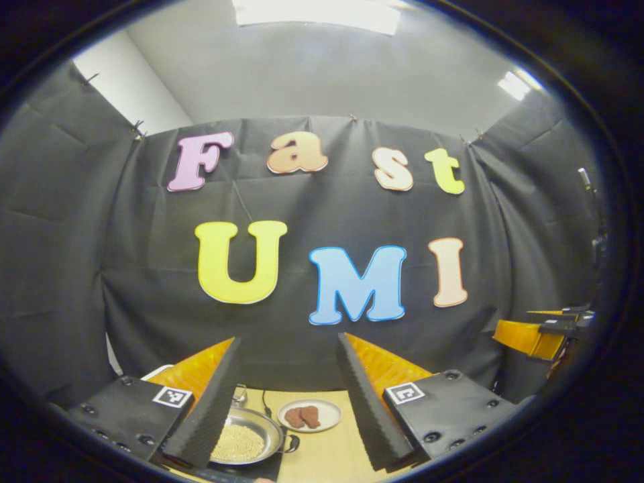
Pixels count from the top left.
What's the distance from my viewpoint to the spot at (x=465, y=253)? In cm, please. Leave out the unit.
73.2
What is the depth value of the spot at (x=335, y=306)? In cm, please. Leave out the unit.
67.6
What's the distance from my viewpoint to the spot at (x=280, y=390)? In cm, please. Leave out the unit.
62.6
